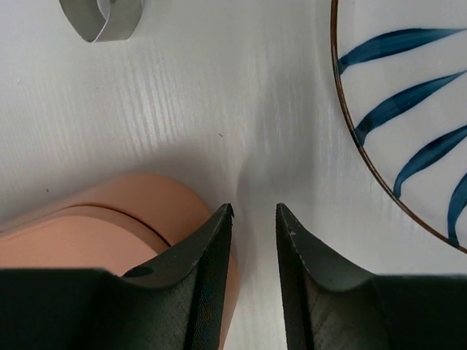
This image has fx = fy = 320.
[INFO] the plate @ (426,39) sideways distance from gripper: 2.5 inches right
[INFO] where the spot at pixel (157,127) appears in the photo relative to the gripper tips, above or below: above
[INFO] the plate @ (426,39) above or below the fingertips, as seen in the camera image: above
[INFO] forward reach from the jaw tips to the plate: 1.1 inches
